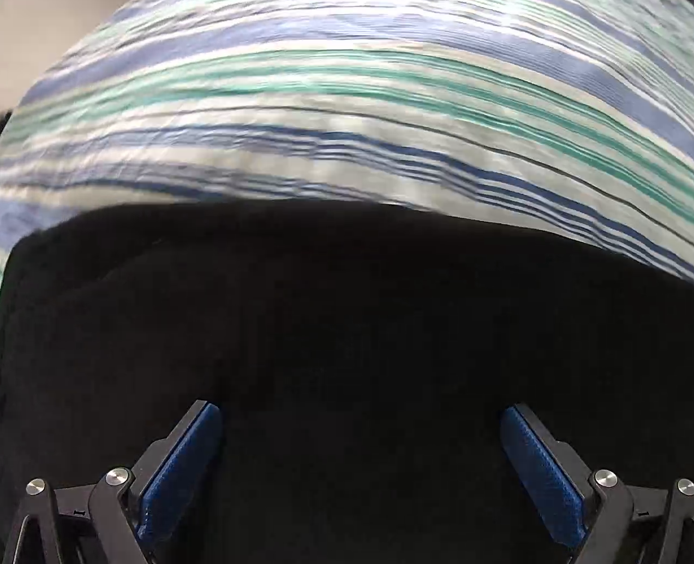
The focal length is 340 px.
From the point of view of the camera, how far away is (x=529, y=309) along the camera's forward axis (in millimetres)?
120

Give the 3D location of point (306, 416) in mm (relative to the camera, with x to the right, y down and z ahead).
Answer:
(-15, 47, 113)

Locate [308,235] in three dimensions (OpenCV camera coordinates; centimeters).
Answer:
(-1.6, -2.0, 14.1)

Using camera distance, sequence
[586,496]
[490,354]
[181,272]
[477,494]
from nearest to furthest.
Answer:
[586,496] < [477,494] < [490,354] < [181,272]

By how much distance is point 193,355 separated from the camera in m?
0.124

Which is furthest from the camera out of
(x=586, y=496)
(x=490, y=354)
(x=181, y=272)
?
(x=181, y=272)

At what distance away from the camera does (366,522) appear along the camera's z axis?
9.3 centimetres

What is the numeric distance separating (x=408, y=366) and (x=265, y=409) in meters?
0.054

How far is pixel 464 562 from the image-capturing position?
8.0 cm

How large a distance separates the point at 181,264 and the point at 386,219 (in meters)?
0.096

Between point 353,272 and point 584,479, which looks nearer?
point 584,479

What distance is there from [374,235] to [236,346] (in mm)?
71

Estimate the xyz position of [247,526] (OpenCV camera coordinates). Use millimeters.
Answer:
(-37, 86, 94)

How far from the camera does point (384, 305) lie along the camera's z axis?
0.128 m

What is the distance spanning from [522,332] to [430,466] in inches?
2.40

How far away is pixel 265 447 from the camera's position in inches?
4.28

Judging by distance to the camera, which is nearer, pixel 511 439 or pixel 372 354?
pixel 511 439

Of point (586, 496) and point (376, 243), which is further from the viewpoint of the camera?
point (376, 243)

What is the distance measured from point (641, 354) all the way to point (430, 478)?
0.110m

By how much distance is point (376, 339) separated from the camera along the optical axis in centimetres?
12.3

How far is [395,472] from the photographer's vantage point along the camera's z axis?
101 mm

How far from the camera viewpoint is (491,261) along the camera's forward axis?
0.129 metres
